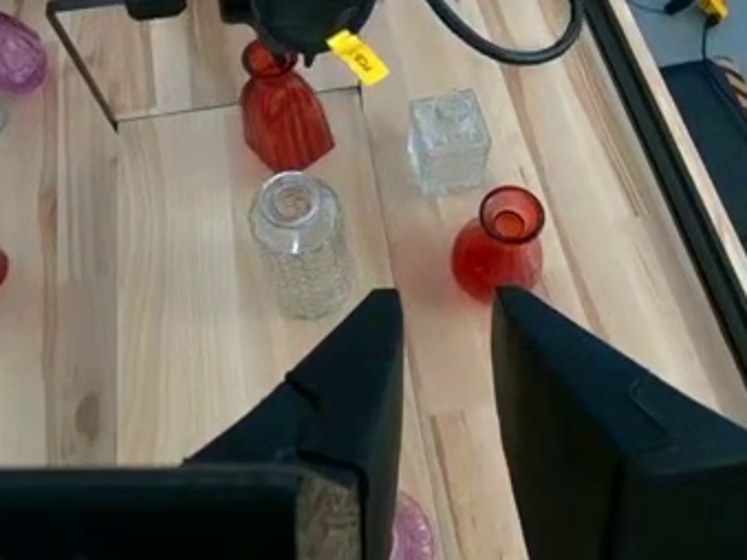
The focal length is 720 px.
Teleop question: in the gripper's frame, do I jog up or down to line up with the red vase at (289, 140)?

Move the gripper down.

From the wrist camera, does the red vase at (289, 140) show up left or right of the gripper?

Left, I think.

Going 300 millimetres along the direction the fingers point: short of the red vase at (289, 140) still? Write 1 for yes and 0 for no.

1

